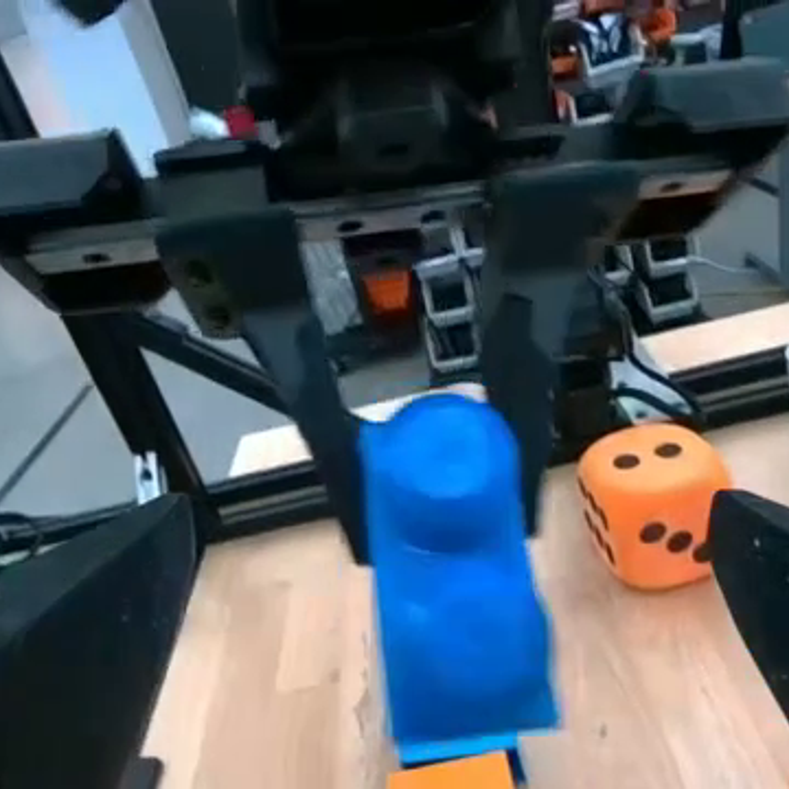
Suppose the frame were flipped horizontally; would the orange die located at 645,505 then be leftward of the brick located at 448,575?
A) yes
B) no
A

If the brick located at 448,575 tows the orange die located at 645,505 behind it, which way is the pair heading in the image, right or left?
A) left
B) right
A

